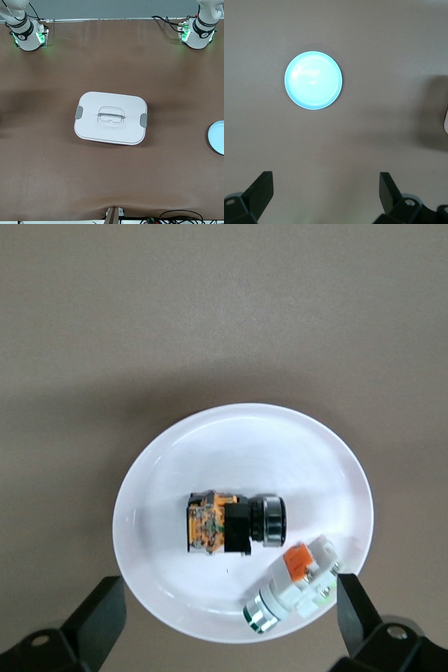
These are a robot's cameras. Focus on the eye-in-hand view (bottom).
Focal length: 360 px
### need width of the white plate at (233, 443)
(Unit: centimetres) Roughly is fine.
Approximately 19 cm.

